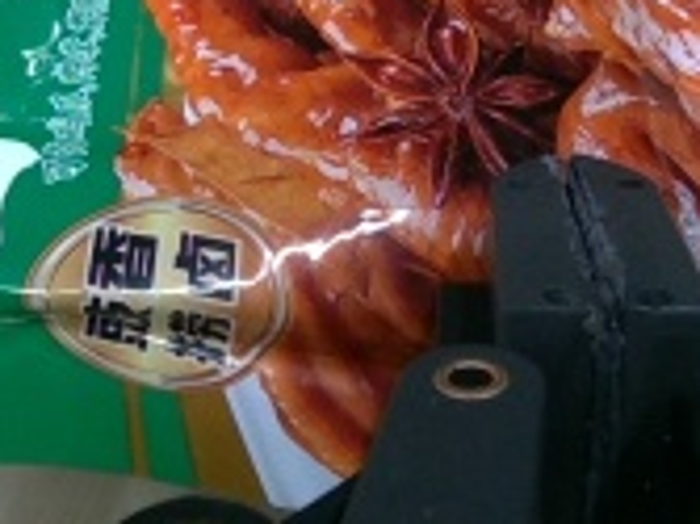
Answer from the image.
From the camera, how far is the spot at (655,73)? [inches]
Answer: Around 5.2 inches.
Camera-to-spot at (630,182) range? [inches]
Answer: Roughly 3.7 inches from the viewpoint.
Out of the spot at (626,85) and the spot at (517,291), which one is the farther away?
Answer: The more distant is the spot at (626,85).
